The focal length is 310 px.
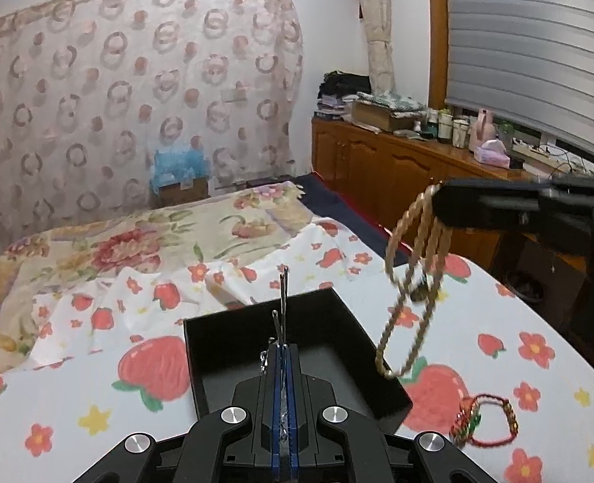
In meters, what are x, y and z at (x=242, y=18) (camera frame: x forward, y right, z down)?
(1.595, -0.324, -1.461)

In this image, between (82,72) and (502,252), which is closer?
(502,252)

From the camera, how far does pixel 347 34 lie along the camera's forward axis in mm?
1928

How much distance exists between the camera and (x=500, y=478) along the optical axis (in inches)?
5.75

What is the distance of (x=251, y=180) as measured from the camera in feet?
6.938

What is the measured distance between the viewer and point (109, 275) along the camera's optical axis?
0.836 metres

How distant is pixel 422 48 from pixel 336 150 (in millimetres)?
944

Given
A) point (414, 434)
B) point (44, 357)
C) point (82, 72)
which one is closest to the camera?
point (414, 434)

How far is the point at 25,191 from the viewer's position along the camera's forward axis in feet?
4.493

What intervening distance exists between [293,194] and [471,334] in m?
1.147

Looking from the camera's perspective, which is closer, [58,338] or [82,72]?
[58,338]

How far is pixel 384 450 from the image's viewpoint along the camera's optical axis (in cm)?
5.8

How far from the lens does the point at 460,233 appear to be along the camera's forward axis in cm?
129.5

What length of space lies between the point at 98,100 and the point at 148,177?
629mm

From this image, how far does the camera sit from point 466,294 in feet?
1.128

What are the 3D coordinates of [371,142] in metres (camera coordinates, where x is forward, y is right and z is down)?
(1.710, 0.435, -0.585)

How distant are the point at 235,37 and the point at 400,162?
1291 mm

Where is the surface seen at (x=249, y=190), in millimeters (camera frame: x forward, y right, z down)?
(1392, -215, -235)

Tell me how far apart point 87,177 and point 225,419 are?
6.682 feet

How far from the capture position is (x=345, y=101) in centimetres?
190.2

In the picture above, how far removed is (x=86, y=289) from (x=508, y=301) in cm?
95.0

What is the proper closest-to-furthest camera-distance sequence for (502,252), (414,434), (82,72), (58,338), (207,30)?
1. (414,434)
2. (58,338)
3. (502,252)
4. (82,72)
5. (207,30)

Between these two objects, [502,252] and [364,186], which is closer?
[502,252]
